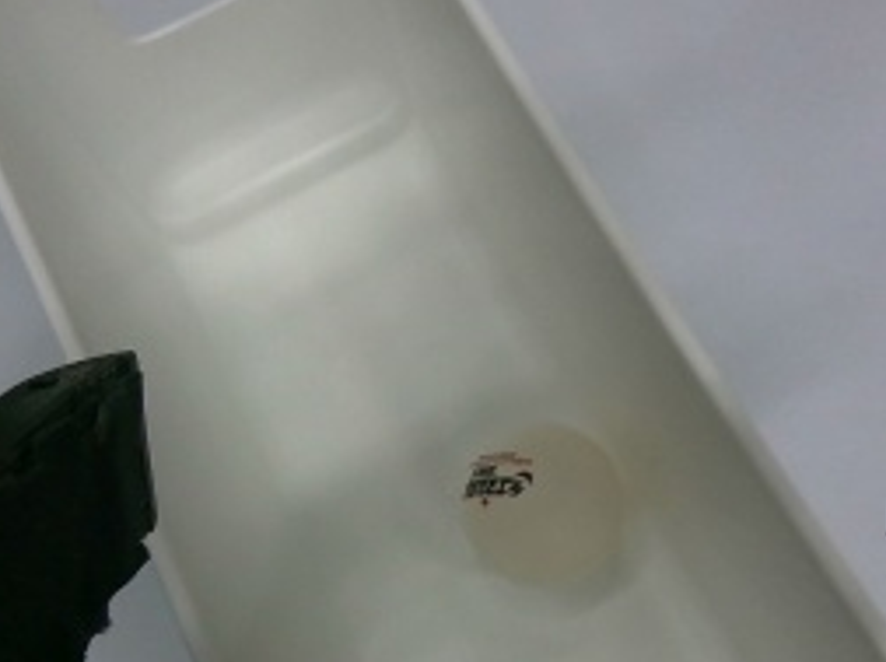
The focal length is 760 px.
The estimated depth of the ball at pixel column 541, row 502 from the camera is 0.209 metres.
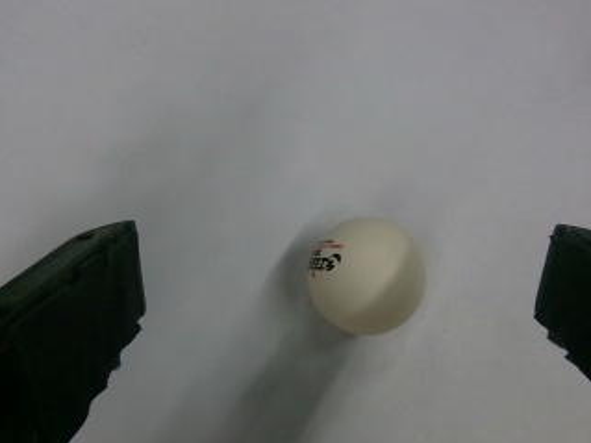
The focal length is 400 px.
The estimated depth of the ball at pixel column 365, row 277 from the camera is 0.122 metres.
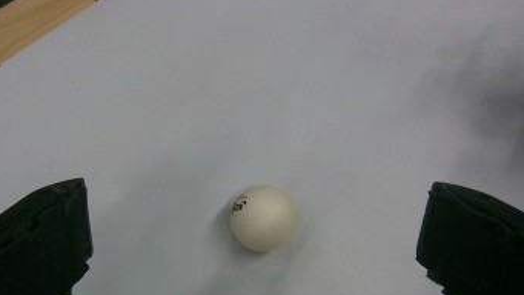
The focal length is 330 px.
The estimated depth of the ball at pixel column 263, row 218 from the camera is 0.188 metres.
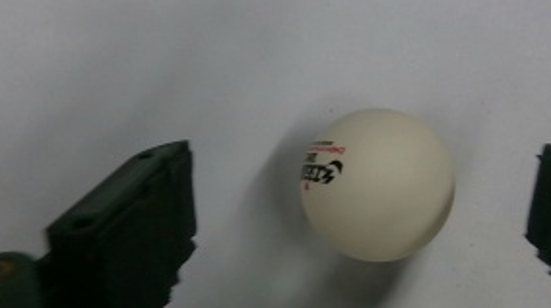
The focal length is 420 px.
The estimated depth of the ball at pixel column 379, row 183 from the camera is 0.095 metres.
